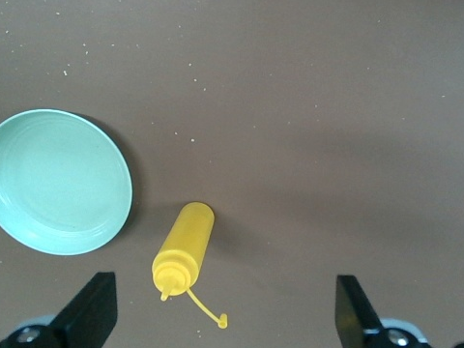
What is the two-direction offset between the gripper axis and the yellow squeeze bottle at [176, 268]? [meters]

0.062 meters to the left, then 0.077 meters down

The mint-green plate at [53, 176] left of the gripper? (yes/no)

Yes

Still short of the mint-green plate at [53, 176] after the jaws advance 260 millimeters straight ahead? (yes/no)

Yes

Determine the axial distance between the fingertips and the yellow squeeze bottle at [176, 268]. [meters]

Roughly 0.184 meters

